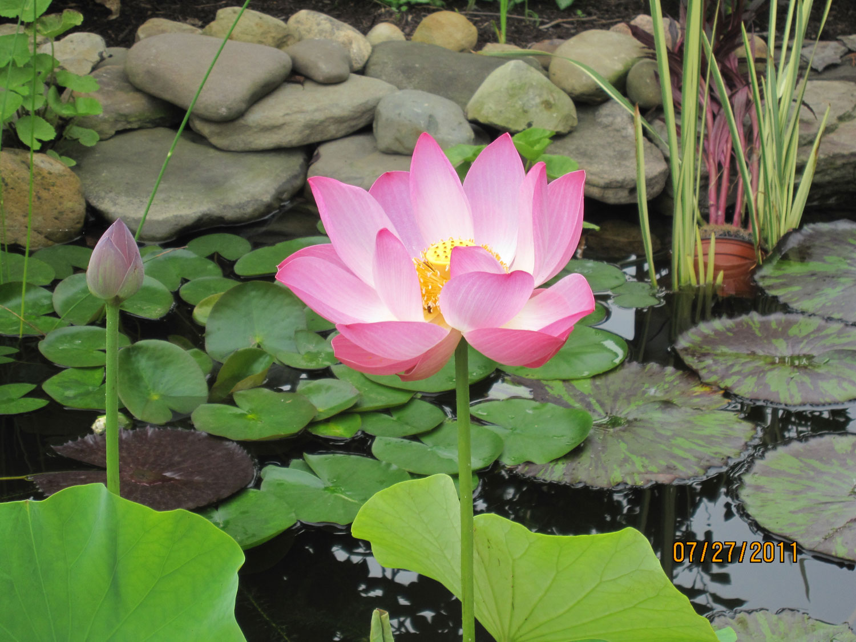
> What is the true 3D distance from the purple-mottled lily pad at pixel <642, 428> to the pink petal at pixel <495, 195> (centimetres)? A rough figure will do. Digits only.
45
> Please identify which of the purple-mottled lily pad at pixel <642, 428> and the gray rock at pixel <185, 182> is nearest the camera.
purple-mottled lily pad
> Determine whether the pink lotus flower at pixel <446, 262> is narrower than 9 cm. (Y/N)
N.
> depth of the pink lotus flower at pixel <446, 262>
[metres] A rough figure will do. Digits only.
0.67
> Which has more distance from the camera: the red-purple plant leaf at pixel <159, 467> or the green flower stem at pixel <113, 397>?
red-purple plant leaf
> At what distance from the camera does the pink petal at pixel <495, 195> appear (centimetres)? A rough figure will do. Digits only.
70
